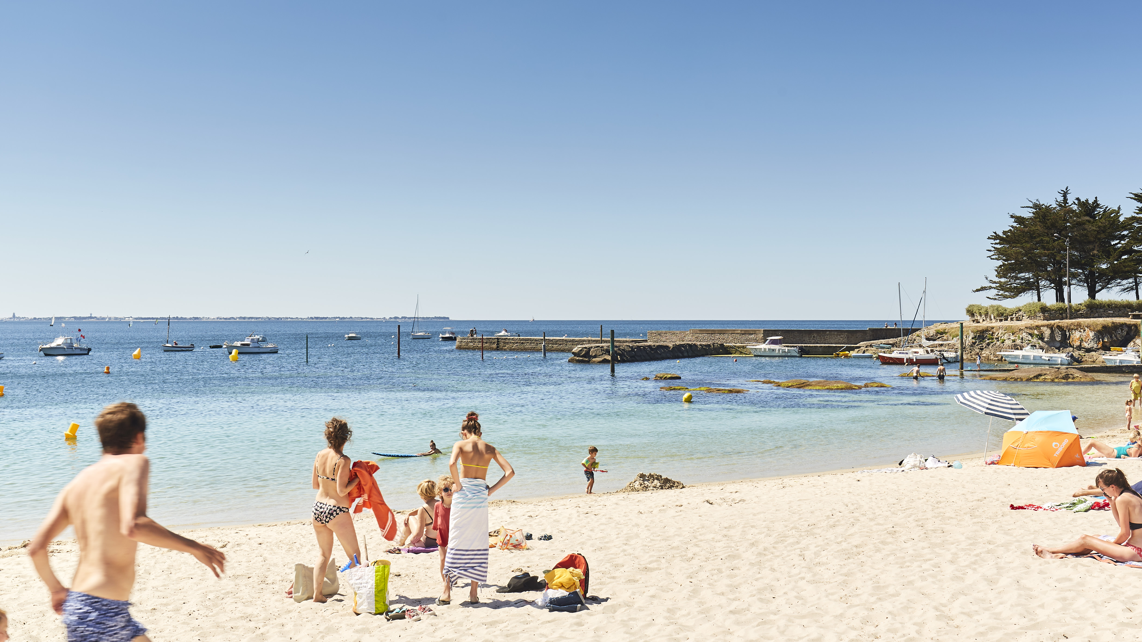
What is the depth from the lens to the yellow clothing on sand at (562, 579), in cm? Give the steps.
Edge pixels: (544, 577), (584, 579)
Real span across the line of sight ≈ 38.0 cm
Span in the image = √((584 - 544)² + (579 - 577)²) = 40 px
Focal length ≈ 730 px
Distance = focal length × real span / span in the image = 730 × 38.0 / 40 = 693.5 cm
